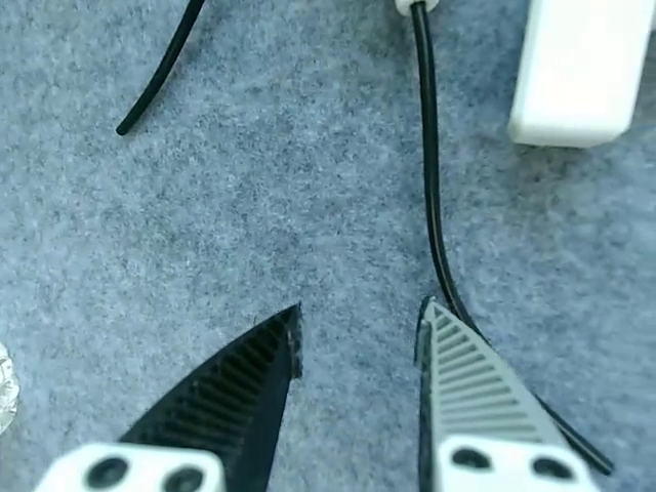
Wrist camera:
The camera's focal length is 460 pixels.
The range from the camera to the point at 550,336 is 13 cm.
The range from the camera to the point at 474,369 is 10 cm.
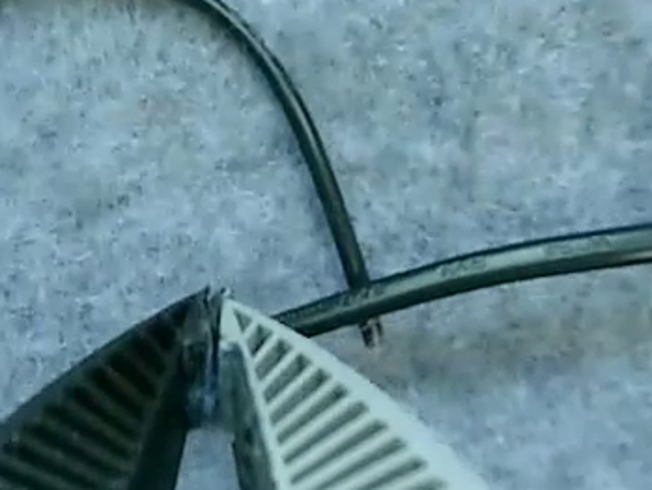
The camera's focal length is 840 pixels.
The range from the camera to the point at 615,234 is 12 cm.
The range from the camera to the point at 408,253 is 14 cm.
